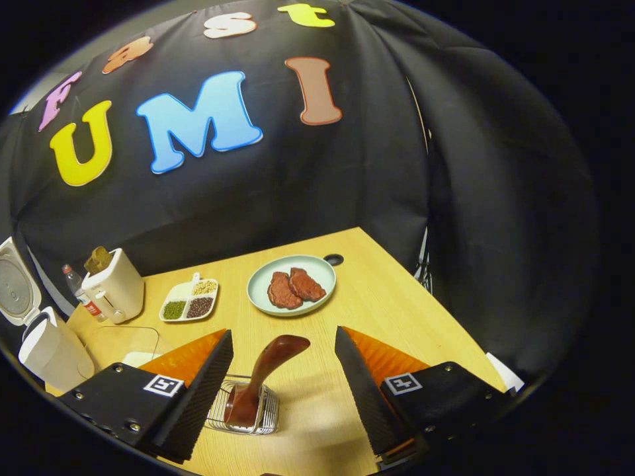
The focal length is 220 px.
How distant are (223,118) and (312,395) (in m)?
0.72

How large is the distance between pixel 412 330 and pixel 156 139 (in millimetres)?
792

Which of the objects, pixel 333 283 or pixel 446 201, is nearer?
pixel 333 283

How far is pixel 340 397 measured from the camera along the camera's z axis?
21.2cm

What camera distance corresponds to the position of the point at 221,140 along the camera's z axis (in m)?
0.48

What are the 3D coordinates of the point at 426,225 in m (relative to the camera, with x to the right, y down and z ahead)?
(0.407, -0.055, 0.717)

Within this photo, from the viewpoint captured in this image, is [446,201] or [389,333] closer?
[389,333]

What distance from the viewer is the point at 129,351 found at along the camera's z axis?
10.39 inches

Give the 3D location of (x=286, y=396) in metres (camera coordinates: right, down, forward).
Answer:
(-0.031, 0.254, 0.220)

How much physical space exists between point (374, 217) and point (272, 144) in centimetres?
42.7

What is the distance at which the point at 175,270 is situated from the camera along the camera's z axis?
59.2 centimetres

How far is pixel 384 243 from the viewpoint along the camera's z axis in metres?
0.75

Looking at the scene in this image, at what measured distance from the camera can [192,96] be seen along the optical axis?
0.40 m

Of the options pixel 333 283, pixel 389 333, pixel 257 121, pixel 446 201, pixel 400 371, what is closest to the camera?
pixel 400 371

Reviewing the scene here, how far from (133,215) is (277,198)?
47.0 centimetres

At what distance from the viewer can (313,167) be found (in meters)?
0.60

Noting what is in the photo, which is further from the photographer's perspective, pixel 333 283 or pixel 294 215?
pixel 294 215

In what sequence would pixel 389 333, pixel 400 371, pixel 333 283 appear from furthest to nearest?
pixel 333 283 → pixel 389 333 → pixel 400 371

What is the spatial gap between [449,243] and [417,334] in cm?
47.7

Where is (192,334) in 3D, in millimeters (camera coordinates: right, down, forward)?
(-248, 229, 339)

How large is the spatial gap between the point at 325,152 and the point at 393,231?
0.38m

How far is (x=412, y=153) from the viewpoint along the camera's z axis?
0.61 metres

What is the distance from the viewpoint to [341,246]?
1.866 feet
